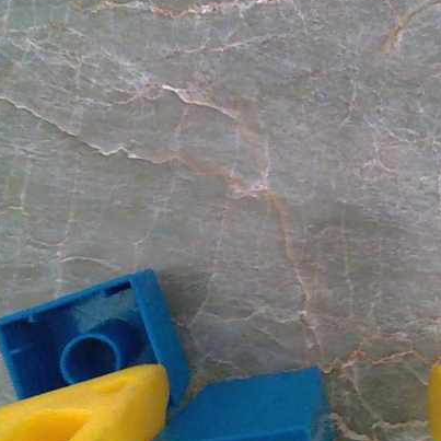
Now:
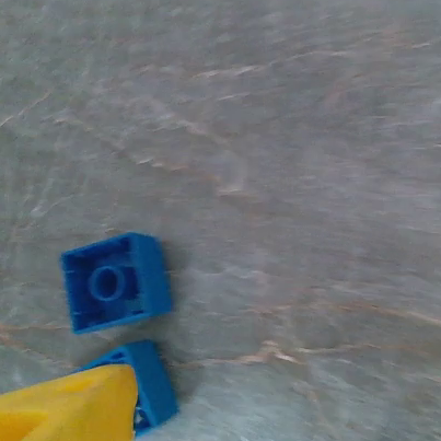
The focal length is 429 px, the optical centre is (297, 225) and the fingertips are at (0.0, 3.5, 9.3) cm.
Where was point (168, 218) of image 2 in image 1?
[160, 236]
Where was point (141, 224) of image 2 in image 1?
[119, 249]
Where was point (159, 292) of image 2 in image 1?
[170, 351]
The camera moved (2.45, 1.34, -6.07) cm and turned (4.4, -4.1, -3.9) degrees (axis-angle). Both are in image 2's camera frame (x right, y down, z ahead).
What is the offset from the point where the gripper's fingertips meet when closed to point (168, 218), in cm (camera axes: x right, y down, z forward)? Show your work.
In image 1: (160, 236)
Lens distortion: small
Corrected for the turn = (160, 236) rotated by (-4.4, 4.1, 3.9) degrees = (191, 260)
Disparity in y = 260 - 218 = 42 px
Pixels from centre = 260 - 225 = 35 px
Depth = (focal length · move down - pixels from centre · move ahead) / disparity = (429 · 1.34 - 35 · (-6.07)) / 42 = (574.86 - (-212.45)) / 42 = 787.31 / 42 = 18.7 cm
Right of the camera = (x - centre x) · depth / focal length = (168 - 297) · 18.7 / 429 = -5.6 cm
Down from the camera = (y - centre y) · depth / focal length = (218 - 225) · 18.7 / 429 = -0.3 cm
From the fingertips = (right, down, depth) - fingertips = (-5.6, -0.3, 18.7) - (0.0, 3.5, 9.3) = (-5.6, -3.8, 9.4) cm
Would closing now pinch that exact spot? no
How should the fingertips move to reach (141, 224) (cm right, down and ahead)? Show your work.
In image 1: (119, 249)
Lens distortion: small
Corrected for the turn = (119, 249) rotated by (-4.4, 4.1, 3.9) degrees = (151, 270)
Disparity in y = 270 - 224 = 46 px
Pixels from centre = 270 - 225 = 45 px
Depth = (focal length · move down - pixels from centre · move ahead) / disparity = (429 · 1.34 - 45 · (-6.07)) / 46 = (574.86 - (-273.15)) / 46 = 848.01 / 46 = 18.4 cm
Right of the camera = (x - centre x) · depth / focal length = (141 - 297) · 18.4 / 429 = -6.7 cm
Down from the camera = (y - centre y) · depth / focal length = (224 - 225) · 18.4 / 429 = 0.0 cm
From the fingertips = (right, down, depth) - fingertips = (-6.7, 0.0, 18.4) - (0.0, 3.5, 9.3) = (-6.7, -3.5, 9.1) cm
Would closing now pinch that exact spot? no
